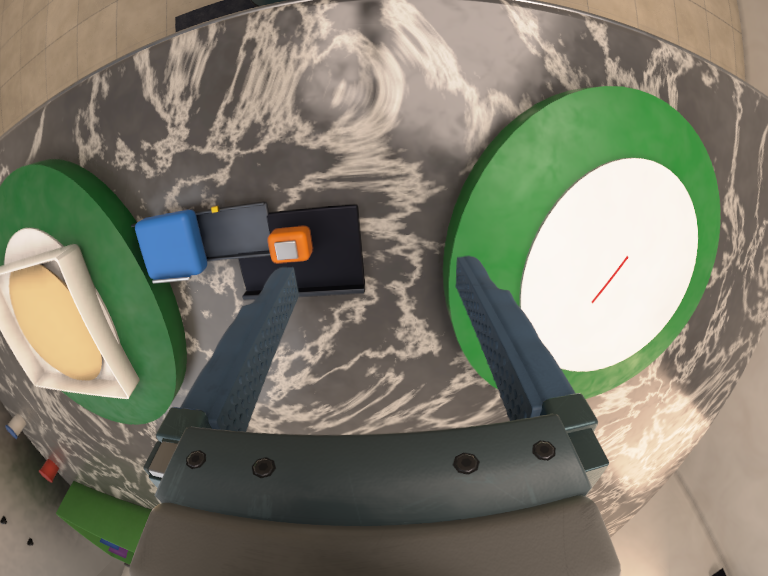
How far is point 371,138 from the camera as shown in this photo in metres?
0.39

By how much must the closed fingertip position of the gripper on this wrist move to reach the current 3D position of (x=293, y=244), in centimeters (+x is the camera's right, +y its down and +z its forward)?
(-10.5, -4.7, 22.6)

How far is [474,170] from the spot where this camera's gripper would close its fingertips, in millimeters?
289

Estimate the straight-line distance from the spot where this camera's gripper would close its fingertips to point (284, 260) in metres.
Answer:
0.27

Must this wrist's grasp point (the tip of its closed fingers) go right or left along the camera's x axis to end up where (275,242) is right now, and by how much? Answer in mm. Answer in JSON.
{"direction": "left", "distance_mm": 128}

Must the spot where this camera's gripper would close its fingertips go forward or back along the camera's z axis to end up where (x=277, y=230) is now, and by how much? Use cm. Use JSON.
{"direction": "forward", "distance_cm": 24.3}

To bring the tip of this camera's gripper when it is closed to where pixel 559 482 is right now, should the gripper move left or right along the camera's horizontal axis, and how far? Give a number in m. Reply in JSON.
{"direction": "right", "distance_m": 0.035}

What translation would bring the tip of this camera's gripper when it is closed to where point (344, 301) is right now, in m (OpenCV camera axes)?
(-0.054, 0.025, 0.321)

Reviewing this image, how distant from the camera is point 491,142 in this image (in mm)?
384

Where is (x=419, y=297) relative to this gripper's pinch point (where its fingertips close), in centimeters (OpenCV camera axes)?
(5.6, 2.0, 32.0)

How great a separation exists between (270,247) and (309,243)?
0.164 ft

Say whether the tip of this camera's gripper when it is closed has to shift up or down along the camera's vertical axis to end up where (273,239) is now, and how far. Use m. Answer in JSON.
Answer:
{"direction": "up", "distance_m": 0.054}

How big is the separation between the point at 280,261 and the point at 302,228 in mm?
50

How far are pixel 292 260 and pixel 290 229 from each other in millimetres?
39

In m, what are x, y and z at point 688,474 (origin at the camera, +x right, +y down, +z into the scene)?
(2.362, 1.447, 1.547)

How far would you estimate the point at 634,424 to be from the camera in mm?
679

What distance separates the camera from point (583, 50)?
31.8 cm

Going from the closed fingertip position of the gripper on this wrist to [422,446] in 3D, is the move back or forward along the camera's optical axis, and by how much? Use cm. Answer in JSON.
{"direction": "back", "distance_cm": 11.1}

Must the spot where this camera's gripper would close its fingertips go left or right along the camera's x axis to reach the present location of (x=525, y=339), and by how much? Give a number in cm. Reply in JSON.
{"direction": "right", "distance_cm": 4.9}

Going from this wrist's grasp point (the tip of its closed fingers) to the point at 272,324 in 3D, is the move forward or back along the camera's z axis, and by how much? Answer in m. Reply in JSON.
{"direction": "back", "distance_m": 0.040}
